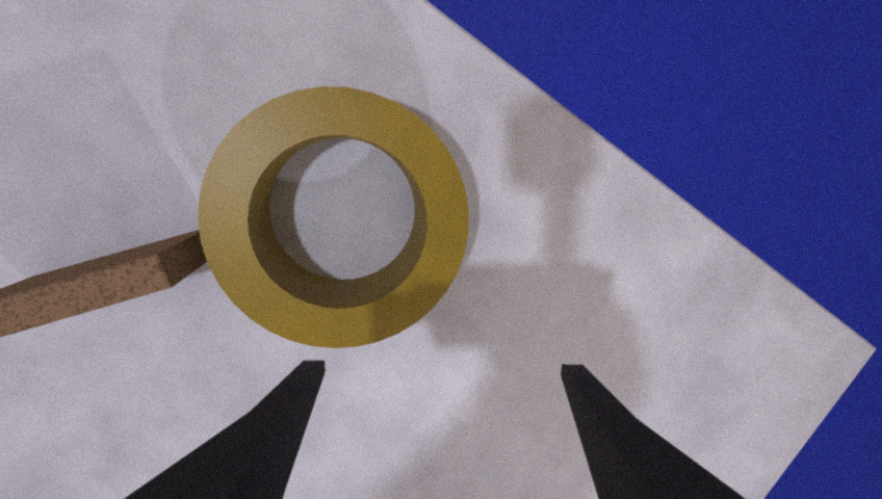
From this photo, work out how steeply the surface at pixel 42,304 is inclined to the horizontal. 0°
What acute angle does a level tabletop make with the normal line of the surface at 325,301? 1°
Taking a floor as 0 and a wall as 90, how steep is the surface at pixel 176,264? 90°
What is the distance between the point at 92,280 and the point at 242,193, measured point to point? 0.06 m
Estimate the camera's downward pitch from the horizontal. 74°
